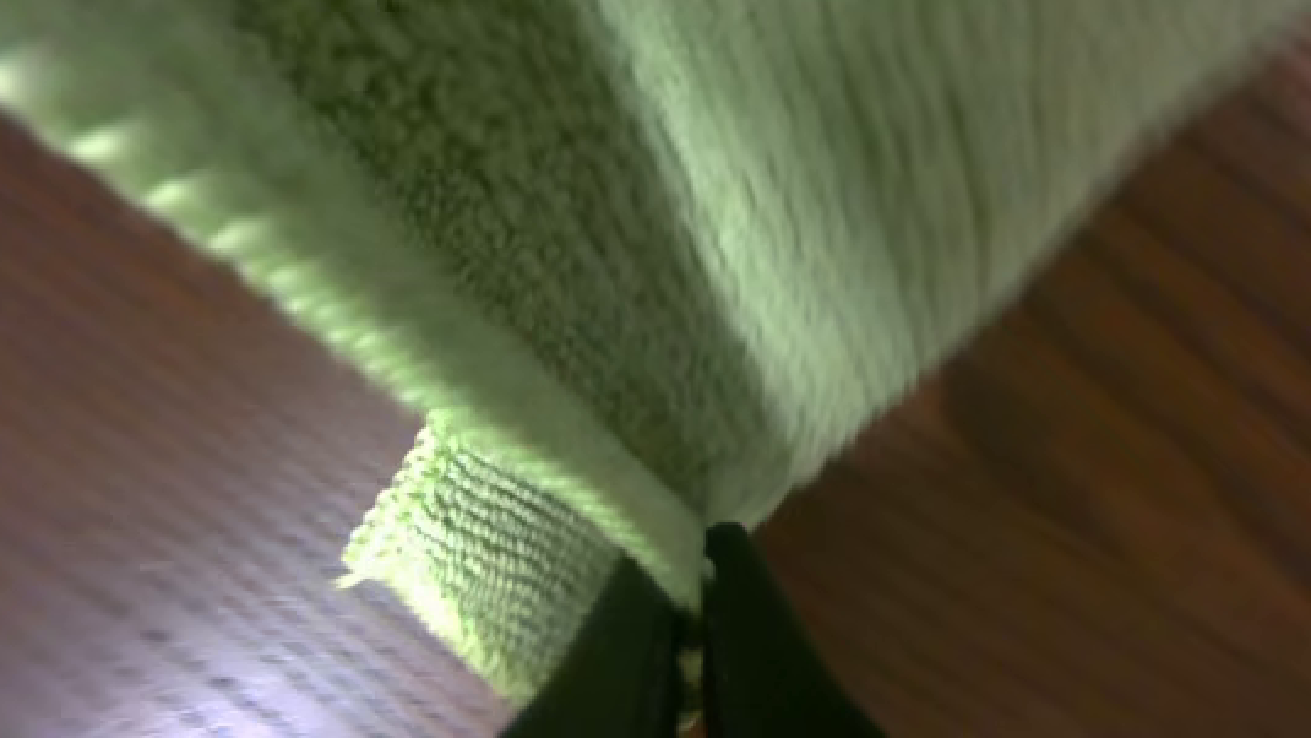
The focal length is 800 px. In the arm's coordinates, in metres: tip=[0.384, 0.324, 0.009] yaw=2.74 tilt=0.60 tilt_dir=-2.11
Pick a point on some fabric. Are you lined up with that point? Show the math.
Fabric: pixel (635, 133)
Spot straight below the gripper: (669, 562)
Error right in the image ≈ -0.006 m
Error up in the image ≈ 0.057 m
Image right, in the arm's axes = (cos(yaw), sin(yaw)) = (cos(2.74), sin(2.74)) = (-0.920, 0.391)
Image up, in the arm's axes = (-sin(yaw), cos(yaw)) = (-0.391, -0.920)
Move = error right × image right + error up × image up = -0.006 × (-0.920, 0.391) + 0.057 × (-0.391, -0.920) = (-0.017, -0.055) m
Target = tip + move = (0.384, 0.324) + (-0.017, -0.055) = (0.367, 0.269) m
Length of the move = √((-0.017)² + (-0.055)²) = 0.058 m
Lined up (within 0.02 m)? 0.058 ≥ 0.02, so no
